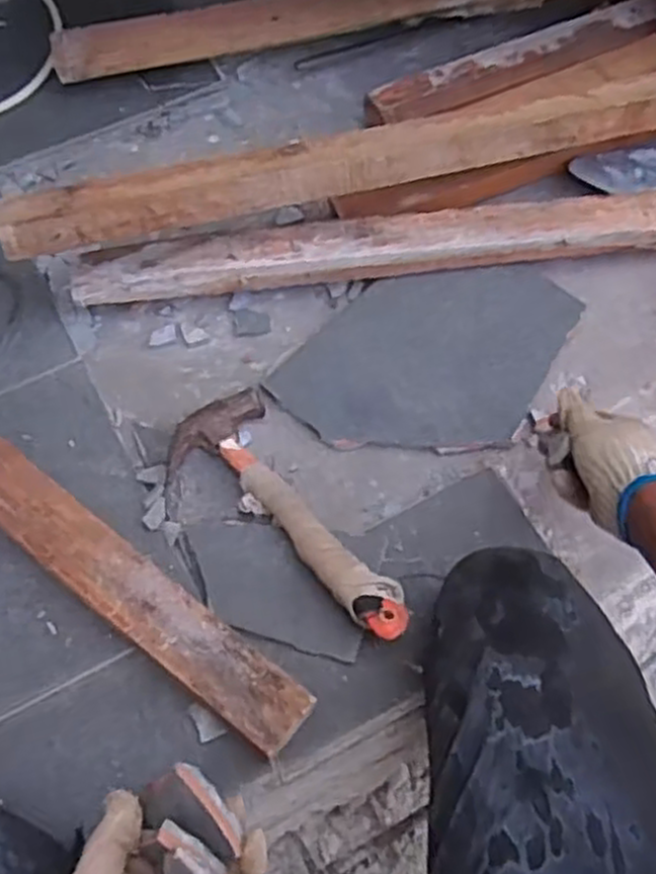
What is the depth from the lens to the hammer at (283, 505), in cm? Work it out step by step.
Edge pixels: (213, 400), (389, 641)
Real span across the line of sight ≈ 27.0 cm
Span in the image = √((389 − 213)² + (641 − 400)²) = 298 px
Focal length ≈ 790 px
Distance from the camera = focal length × real span ÷ span in the image = 790 × 27.0 ÷ 298 = 71.6 cm
